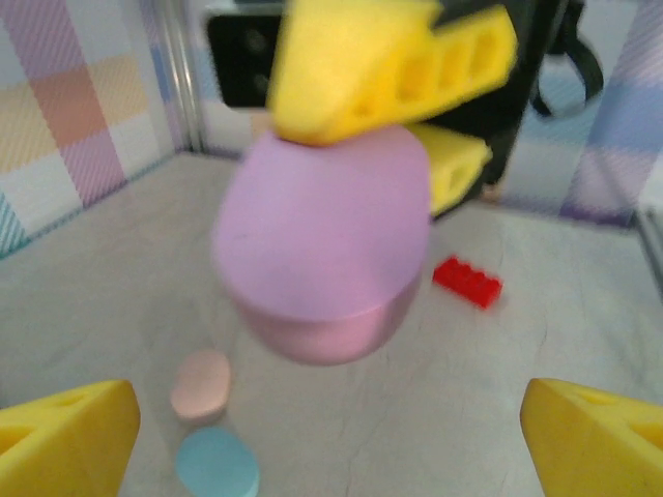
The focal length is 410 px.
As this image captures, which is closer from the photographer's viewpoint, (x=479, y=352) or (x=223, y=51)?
(x=223, y=51)

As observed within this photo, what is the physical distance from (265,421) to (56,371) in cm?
19.3

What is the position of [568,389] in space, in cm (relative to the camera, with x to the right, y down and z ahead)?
(4.7, 2.7, 7.8)

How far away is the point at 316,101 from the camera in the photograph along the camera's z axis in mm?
83

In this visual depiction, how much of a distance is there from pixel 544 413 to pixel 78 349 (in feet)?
1.30

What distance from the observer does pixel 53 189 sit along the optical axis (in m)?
0.55

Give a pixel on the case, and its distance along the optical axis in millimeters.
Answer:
(322, 243), 68 millimeters

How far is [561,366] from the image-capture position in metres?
0.35

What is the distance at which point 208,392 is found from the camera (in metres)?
0.30

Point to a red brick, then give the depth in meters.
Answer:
[466, 282], 0.412 meters

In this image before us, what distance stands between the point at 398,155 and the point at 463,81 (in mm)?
32

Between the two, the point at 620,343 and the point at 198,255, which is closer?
the point at 620,343

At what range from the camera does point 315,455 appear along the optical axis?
29.0 centimetres

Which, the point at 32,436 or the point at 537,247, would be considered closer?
the point at 32,436

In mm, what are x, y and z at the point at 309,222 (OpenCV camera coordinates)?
(-3, -5, 71)

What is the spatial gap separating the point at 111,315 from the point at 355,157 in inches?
15.61

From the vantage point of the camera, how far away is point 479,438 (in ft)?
0.98

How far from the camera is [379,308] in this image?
63mm

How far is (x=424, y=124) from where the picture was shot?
137 mm
